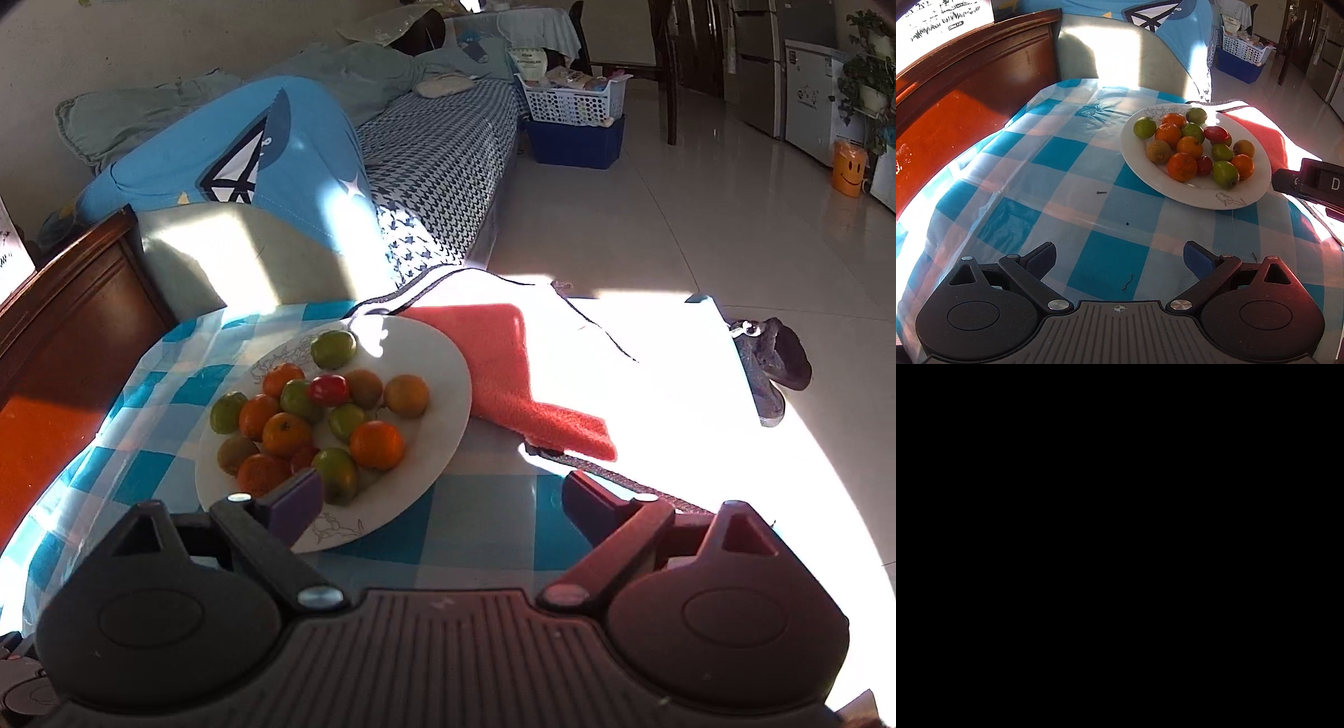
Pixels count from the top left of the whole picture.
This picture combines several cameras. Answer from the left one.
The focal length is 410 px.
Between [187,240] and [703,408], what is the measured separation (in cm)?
51.1

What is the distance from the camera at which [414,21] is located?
132.7cm

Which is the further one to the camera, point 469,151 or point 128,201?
point 469,151

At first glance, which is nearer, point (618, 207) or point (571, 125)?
point (618, 207)

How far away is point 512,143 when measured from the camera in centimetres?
126.4

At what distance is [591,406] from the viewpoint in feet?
0.74

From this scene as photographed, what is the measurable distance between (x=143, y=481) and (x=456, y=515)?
0.854ft

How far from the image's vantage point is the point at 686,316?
28.7 centimetres

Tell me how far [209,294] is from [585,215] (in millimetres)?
1094

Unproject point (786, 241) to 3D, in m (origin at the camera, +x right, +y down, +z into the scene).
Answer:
(1.056, -0.413, 0.900)

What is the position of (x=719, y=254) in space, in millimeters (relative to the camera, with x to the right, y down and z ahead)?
(738, -327, 895)

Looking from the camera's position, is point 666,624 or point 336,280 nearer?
point 666,624

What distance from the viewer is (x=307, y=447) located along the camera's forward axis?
24.1 cm

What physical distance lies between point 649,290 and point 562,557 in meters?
0.82

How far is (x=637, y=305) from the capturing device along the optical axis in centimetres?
30.6

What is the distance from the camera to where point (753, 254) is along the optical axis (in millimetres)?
875

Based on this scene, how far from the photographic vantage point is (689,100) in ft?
8.01
